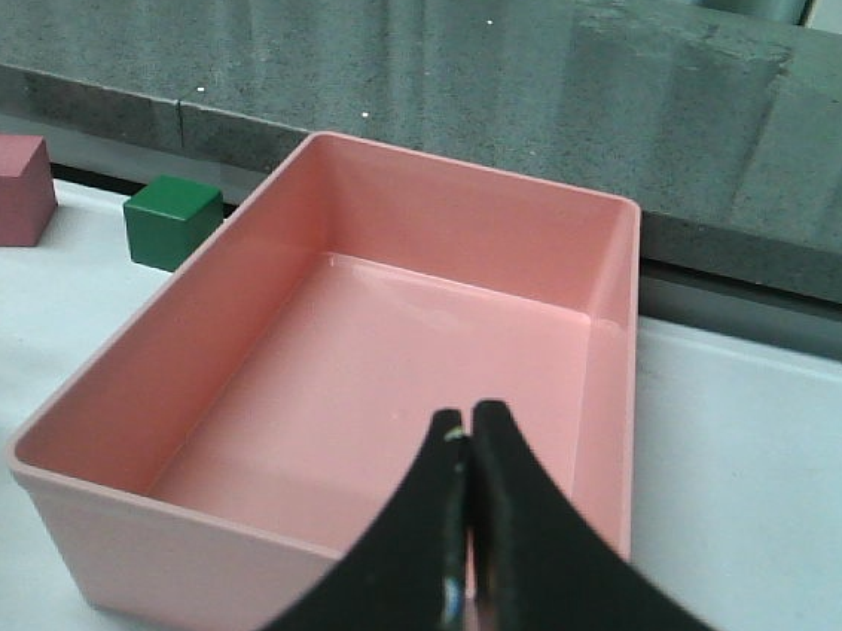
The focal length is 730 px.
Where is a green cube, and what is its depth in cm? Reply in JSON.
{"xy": [174, 212], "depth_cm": 51.8}
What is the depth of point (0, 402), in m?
0.43
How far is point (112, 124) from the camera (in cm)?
57.6
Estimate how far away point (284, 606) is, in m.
0.29
